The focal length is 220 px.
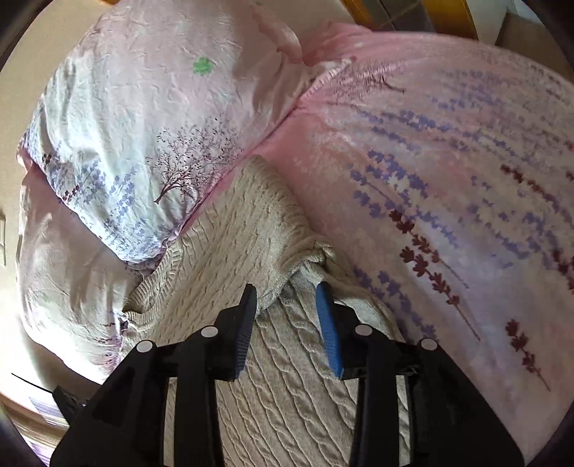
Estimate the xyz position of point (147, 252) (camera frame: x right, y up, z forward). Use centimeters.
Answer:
(-22.9, -3.0, 31.3)

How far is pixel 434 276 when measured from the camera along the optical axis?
103mm

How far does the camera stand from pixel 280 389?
123 mm

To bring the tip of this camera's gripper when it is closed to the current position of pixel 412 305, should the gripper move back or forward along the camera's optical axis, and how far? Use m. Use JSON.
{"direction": "back", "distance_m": 0.023}

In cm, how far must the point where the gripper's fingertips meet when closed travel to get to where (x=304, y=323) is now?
2.4

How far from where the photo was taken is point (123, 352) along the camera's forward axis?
31.9 centimetres

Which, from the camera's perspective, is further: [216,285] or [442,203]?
[216,285]

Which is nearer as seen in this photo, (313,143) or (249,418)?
(249,418)

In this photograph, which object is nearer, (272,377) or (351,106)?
(272,377)

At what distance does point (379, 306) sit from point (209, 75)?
0.893 ft

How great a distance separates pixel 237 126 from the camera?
23.7cm

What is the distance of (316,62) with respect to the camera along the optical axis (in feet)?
0.969

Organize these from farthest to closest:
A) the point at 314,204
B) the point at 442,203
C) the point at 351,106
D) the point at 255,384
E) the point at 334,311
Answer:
the point at 351,106
the point at 314,204
the point at 255,384
the point at 442,203
the point at 334,311

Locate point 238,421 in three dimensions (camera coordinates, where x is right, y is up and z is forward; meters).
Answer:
(-0.038, -0.149, 0.126)

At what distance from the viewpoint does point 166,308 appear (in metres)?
0.265

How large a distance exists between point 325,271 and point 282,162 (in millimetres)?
145

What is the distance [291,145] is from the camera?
23.8 centimetres

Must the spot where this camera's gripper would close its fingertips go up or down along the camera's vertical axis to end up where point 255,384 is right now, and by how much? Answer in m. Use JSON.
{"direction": "down", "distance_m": 0.075}

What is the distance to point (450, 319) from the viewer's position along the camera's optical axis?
8.8cm

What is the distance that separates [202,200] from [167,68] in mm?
190

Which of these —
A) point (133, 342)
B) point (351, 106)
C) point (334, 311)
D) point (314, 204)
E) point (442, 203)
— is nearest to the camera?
point (334, 311)

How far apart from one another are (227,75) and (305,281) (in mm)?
233

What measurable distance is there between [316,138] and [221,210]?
131mm

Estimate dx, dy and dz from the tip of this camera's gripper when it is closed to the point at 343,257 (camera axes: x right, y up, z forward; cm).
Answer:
(3.7, 2.2, 1.2)

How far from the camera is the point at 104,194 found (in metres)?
0.233

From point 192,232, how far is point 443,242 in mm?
282

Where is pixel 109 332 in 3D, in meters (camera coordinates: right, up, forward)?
(-0.378, -0.210, 0.323)
